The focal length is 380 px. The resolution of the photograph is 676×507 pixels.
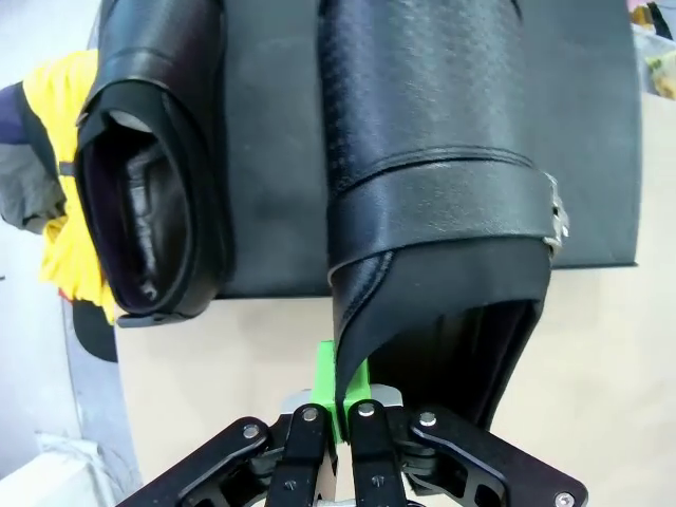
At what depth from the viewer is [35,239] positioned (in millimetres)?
1256

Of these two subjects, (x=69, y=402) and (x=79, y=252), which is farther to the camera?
(x=69, y=402)

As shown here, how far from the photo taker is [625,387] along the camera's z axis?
32.4 centimetres

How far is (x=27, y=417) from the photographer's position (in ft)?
4.09

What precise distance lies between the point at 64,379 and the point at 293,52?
1.63 m

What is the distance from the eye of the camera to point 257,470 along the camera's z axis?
0.09 meters

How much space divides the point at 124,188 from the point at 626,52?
0.40 meters

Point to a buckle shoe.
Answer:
[433,127]

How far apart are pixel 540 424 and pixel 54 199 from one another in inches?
35.08

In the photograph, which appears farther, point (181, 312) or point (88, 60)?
point (88, 60)

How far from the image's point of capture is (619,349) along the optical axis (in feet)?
1.07

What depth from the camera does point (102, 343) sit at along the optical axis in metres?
0.79

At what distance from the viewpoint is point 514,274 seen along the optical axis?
3.80 inches

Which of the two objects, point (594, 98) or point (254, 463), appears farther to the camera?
point (594, 98)

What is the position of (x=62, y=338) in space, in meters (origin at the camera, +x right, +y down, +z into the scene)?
(-1.121, 0.320, 1.246)

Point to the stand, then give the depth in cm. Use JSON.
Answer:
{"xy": [274, 158], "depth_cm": 24.4}

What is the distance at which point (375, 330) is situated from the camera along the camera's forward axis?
0.10 metres

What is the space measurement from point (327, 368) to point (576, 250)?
239mm

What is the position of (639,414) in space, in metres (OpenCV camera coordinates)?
(0.353, 0.182, 0.323)
